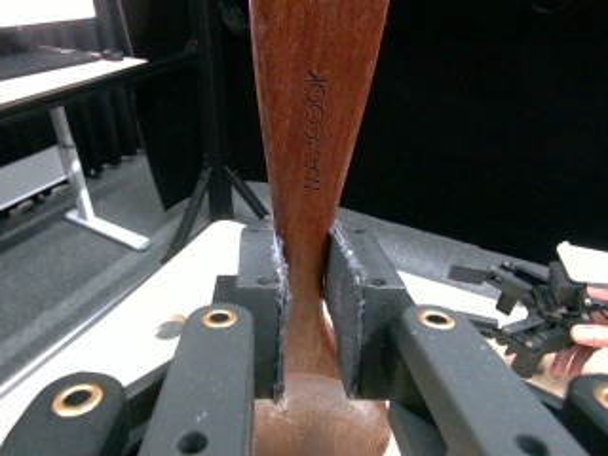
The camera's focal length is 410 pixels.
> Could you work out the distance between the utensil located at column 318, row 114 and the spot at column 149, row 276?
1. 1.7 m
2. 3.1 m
1. 1.7 m
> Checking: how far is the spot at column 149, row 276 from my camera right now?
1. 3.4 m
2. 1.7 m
2. 1.7 m
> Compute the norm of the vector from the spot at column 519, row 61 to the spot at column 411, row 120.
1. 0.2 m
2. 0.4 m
2. 0.4 m
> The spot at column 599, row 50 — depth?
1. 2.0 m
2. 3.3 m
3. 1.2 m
3. 1.2 m
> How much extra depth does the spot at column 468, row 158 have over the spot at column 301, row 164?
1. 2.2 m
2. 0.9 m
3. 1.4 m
3. 1.4 m
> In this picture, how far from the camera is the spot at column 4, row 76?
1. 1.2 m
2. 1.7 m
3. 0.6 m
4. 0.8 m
1. 1.2 m
